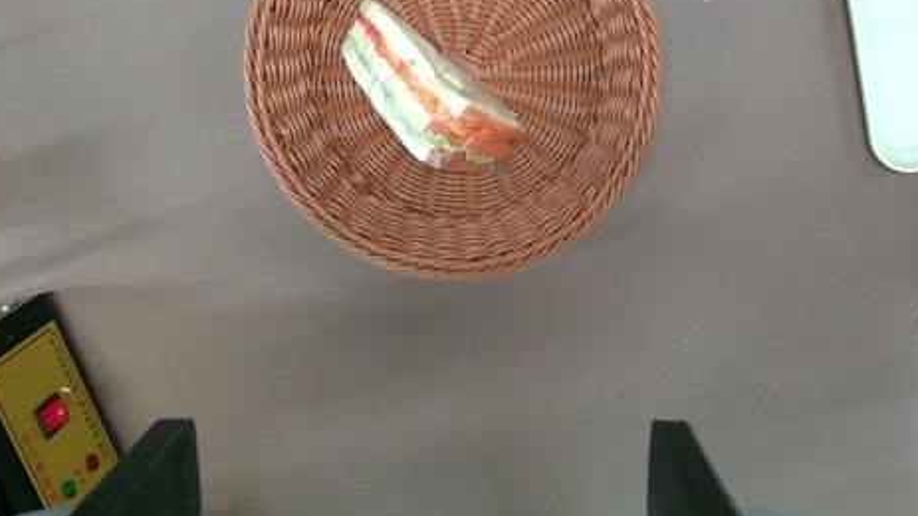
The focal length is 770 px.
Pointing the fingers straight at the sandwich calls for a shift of 2 cm left and 6 cm up.
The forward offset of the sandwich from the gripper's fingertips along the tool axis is 34 cm.
